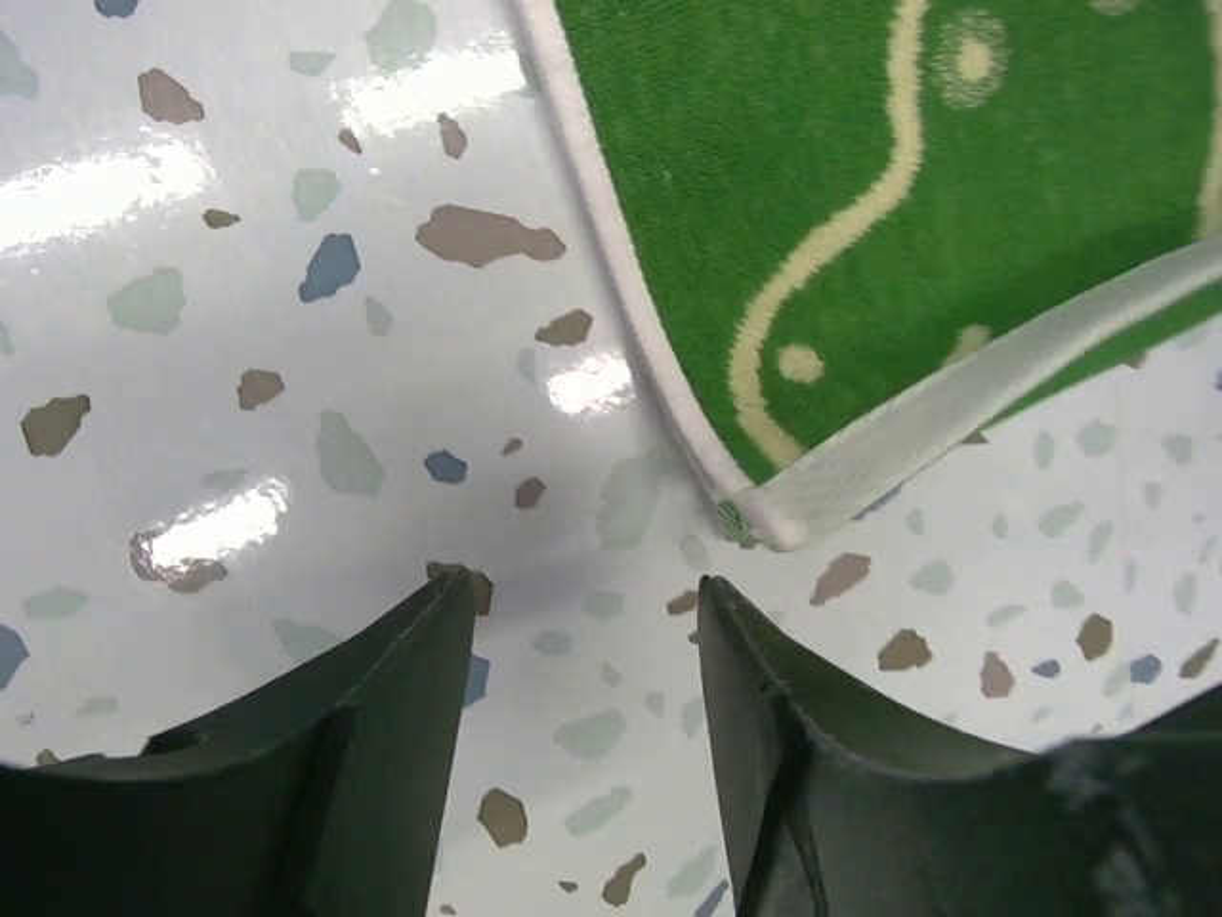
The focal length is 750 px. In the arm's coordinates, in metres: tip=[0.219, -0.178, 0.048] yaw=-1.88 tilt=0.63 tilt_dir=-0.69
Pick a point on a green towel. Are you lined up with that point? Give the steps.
Green towel: pixel (842, 191)
Spot straight below the gripper: (548, 525)
Offset right in the image ≈ 0.070 m
Offset up in the image ≈ 0.080 m
Image right, in the arm's axes = (cos(yaw), sin(yaw)) = (cos(-1.88), sin(-1.88)) = (-0.304, -0.953)
Image up, in the arm's axes = (-sin(yaw), cos(yaw)) = (0.953, -0.304)
Move = offset right × image right + offset up × image up = 0.070 × (-0.304, -0.953) + 0.080 × (0.953, -0.304) = (0.055, -0.091) m
Goal = tip + move = (0.219, -0.178) + (0.055, -0.091) = (0.274, -0.269) m
Length of the move = √(0.055² + (-0.091)²) = 0.106 m
Lined up (within 0.02 m)? 0.106 ≥ 0.02, so no
